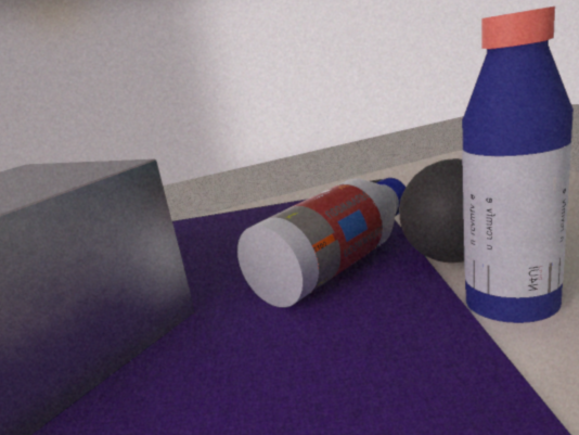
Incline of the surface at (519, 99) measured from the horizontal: 69 deg
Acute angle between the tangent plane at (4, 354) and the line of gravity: 0 deg
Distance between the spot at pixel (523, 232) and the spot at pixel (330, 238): 0.108 meters
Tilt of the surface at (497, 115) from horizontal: 69 deg
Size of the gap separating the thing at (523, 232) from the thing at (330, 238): 0.068 meters
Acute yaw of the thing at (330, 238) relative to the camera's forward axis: 44 deg
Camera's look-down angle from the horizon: 18 deg
